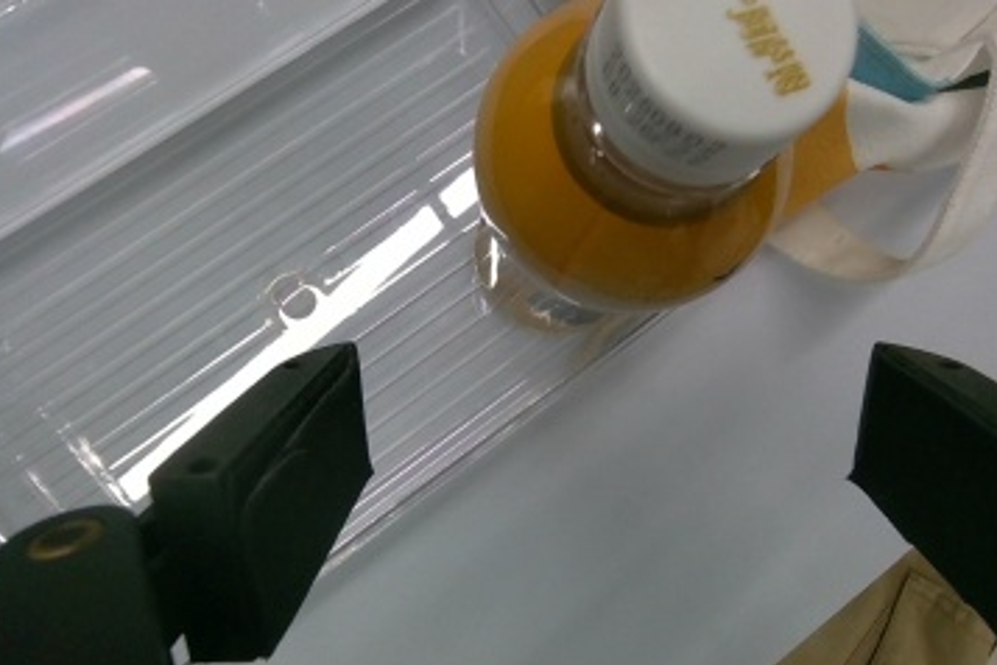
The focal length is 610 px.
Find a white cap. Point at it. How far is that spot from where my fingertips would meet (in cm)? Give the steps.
Where the fingertips would meet: pixel (605, 370), depth ≈ 11.2 cm
White cap: pixel (716, 74), depth ≈ 6.8 cm
Forward = object depth − fingertip depth = 6.8 − 11.2 = -4.4 cm
Right of the fingertips ≈ 0.8 cm
Down from the fingertips ≈ -3.6 cm
Distance = √(forward² + right² + down²) = √((-4.4)² + 0.8² + (-3.6)²) = 5.7 cm
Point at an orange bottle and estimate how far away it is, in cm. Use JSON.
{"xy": [652, 93], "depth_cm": 6.8}
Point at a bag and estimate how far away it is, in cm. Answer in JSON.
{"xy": [976, 68], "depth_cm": 16.5}
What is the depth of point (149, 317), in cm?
21.6
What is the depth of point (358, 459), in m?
0.092
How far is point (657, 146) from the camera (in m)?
0.076
